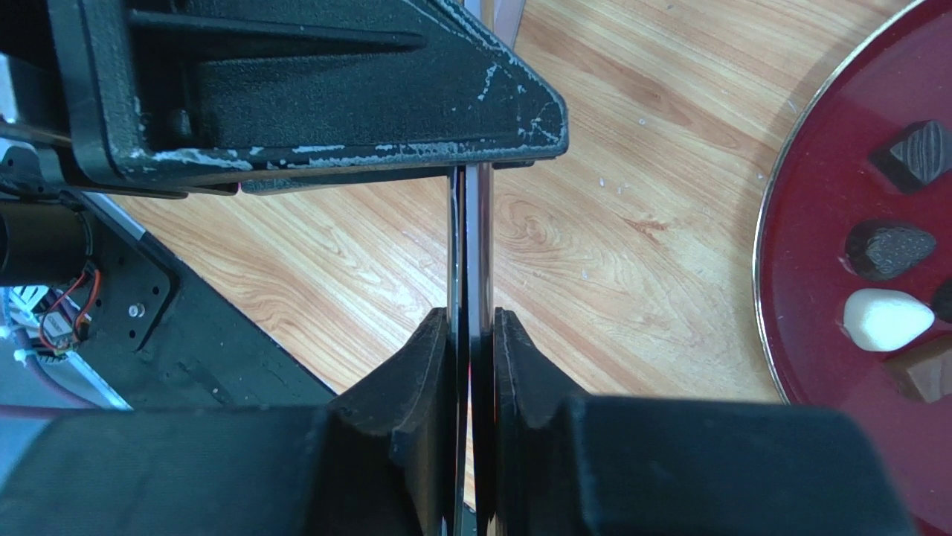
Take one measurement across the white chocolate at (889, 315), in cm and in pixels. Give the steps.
Physical span ≈ 2.9 cm
Opposite edges: (889, 289), (889, 351)
Apparent span = 351 - 289 = 62 px
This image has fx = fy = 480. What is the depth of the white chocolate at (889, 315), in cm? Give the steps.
Distance from the camera = focal length * physical span / apparent span = 480 * 2.9 / 62 = 22.5 cm
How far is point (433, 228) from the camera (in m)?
0.306
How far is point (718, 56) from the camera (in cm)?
26.1
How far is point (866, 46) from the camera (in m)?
0.221
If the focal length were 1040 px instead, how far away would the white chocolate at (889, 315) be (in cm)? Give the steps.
Distance from the camera = focal length * physical span / apparent span = 1040 * 2.9 / 62 = 48.6 cm
